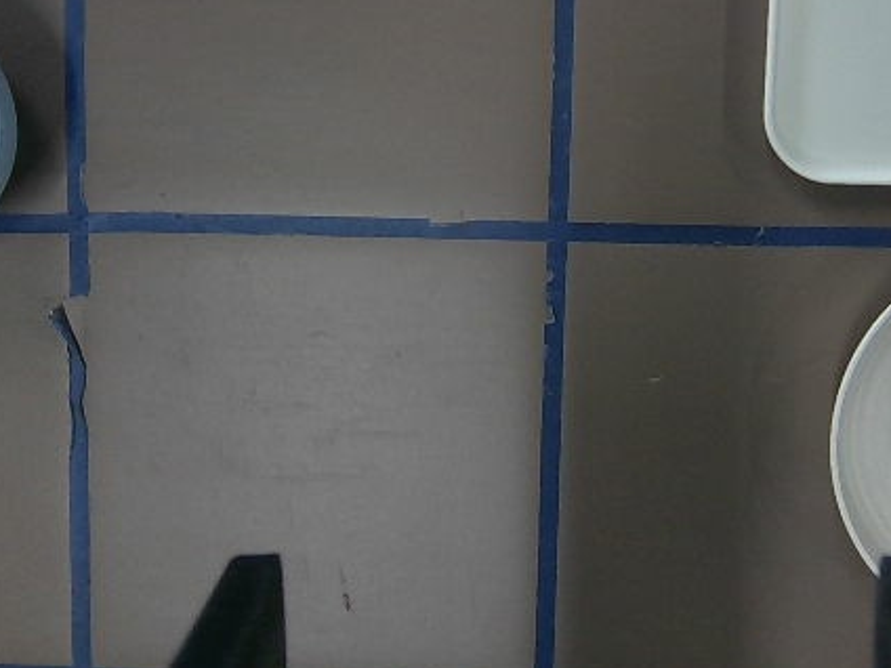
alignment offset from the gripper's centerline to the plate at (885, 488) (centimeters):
17.8 right, 10.7 down
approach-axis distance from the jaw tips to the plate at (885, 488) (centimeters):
31.6
